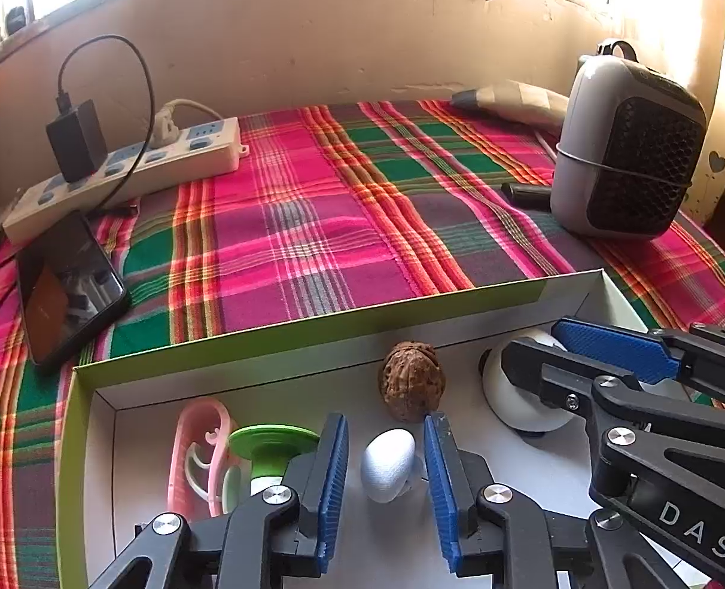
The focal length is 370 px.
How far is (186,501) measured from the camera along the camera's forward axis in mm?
101

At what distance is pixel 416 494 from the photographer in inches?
4.64

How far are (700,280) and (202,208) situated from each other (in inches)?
15.64

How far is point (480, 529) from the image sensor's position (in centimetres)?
6.6

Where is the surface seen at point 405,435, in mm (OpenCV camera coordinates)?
(14, 45, 112)

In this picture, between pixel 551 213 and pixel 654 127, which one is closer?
pixel 654 127

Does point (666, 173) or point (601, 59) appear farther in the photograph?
point (666, 173)

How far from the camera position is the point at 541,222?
0.772ft

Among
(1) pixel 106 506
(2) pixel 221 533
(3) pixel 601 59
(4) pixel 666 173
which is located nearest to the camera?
(2) pixel 221 533

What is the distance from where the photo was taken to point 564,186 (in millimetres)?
210

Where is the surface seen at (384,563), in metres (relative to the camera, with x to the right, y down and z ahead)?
(0.006, 0.091, 0.100)

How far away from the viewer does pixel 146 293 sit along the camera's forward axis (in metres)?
0.184

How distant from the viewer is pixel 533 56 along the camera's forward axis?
1.400 ft

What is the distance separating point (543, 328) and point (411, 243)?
9.0 cm

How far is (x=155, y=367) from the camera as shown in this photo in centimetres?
12.3

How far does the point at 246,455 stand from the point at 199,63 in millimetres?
425

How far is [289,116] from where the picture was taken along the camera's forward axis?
0.369m

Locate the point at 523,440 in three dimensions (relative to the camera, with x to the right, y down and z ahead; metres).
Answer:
(0.065, 0.058, 0.131)

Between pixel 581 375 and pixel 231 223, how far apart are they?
21.2 centimetres

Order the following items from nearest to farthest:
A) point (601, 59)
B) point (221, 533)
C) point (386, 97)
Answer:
point (221, 533)
point (601, 59)
point (386, 97)

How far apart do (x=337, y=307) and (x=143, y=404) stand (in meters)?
0.102

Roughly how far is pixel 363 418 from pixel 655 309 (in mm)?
200

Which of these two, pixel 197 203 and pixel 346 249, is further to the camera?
pixel 197 203
